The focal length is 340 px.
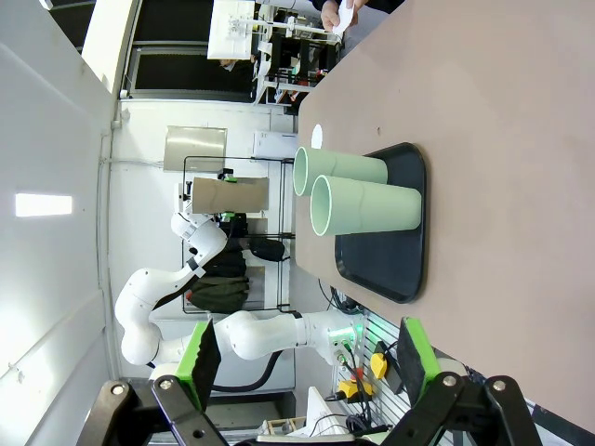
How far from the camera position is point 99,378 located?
326.0cm

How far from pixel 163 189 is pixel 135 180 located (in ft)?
1.279

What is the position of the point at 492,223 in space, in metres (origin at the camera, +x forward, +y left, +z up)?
(0.359, -0.231, 0.015)

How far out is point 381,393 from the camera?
0.863 m

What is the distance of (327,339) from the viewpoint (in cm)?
100.1

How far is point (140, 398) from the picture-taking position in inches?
3.89

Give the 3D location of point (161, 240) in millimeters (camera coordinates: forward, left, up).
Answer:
(4047, 1749, -54)

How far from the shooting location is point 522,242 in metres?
0.315

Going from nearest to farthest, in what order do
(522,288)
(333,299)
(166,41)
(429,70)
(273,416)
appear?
(522,288), (429,70), (333,299), (166,41), (273,416)

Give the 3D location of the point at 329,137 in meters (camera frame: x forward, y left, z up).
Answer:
(0.886, -0.082, 0.268)

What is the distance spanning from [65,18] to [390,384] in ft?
17.204

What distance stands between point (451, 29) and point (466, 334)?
0.435 metres

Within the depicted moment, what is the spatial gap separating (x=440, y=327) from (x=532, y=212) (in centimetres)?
22.2

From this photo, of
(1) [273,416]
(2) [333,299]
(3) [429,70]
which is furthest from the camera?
(1) [273,416]

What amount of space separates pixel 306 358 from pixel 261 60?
333.9 cm

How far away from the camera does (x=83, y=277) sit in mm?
3070

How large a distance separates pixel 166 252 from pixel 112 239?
0.744 m

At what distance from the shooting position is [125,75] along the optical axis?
3.742 meters

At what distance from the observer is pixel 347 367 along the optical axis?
94.8cm

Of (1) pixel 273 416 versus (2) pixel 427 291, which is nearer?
(2) pixel 427 291

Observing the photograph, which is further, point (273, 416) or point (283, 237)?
point (273, 416)

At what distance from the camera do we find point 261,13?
9.760 ft

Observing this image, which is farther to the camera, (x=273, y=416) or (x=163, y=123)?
(x=273, y=416)
